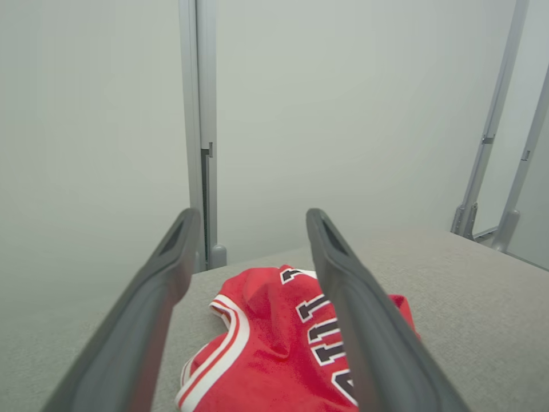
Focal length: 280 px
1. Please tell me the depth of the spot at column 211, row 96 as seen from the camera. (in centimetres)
Approximately 57.4 cm.
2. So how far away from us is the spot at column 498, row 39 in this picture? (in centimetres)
It's 90.2 cm away.
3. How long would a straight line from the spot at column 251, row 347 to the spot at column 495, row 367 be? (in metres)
It's about 0.262 m.
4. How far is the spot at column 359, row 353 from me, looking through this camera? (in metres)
The depth is 0.063 m.
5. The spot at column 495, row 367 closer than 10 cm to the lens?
No.
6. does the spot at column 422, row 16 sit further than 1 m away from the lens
No.
